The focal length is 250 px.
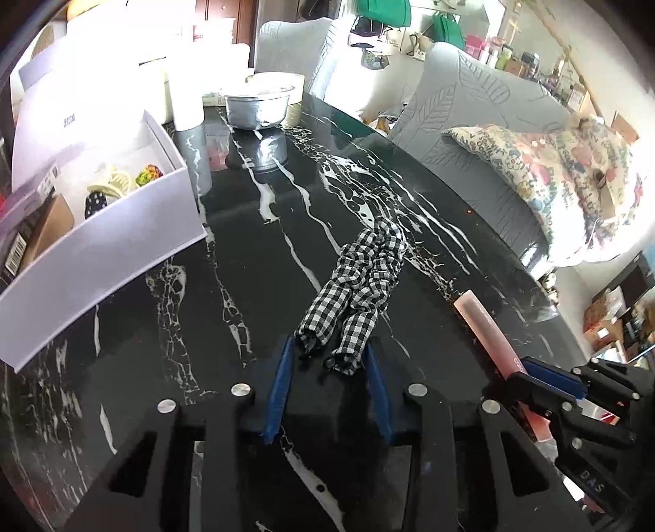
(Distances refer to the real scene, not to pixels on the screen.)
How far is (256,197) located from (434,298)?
158 millimetres

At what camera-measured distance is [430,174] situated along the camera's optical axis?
26.7cm

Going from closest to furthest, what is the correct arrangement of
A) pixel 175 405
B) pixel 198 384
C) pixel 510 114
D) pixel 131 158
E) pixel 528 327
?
pixel 175 405
pixel 198 384
pixel 528 327
pixel 131 158
pixel 510 114

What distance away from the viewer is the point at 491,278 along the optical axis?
0.182m

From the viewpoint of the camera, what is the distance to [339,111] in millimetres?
361

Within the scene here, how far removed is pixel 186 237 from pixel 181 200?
3.1 cm

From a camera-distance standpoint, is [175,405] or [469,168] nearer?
[175,405]

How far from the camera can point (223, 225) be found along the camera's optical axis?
0.173 m

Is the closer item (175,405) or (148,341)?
(175,405)

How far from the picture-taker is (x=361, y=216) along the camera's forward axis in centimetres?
19.8

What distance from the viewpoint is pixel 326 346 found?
0.429ft

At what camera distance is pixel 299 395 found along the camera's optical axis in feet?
0.378

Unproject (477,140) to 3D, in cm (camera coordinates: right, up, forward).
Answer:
(21.7, 19.6, 27.3)

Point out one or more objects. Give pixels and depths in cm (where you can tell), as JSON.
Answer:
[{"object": "white open box", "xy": [111, 229]}, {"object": "flowered cushion", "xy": [565, 176]}, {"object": "black-and-white checked fabric band", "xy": [360, 282]}, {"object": "metal bowl", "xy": [258, 104], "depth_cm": 23.4}, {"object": "black marble table", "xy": [287, 229], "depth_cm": 17.8}]

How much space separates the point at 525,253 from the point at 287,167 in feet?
1.201

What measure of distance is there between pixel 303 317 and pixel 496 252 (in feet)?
0.640

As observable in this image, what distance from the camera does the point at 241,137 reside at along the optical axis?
261 millimetres

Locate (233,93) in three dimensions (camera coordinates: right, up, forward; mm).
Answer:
(-124, 245, 253)
